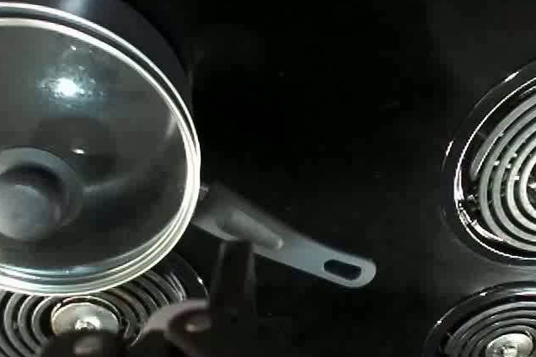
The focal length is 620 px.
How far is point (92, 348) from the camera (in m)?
0.105
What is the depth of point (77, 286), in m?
0.426
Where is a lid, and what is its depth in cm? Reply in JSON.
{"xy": [78, 202], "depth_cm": 36.6}
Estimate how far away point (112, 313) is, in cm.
58.4
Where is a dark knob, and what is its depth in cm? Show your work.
Location: (25, 191)
Opposite edges: (6, 171), (44, 236)
Size in pixels = √((44 - 6)² + (236 - 171)²) = 75 px
Actual size ≈ 4.1 cm
Depth = focal length · actual size / size in pixels = 620 · 4.1 / 75 = 33.9 cm
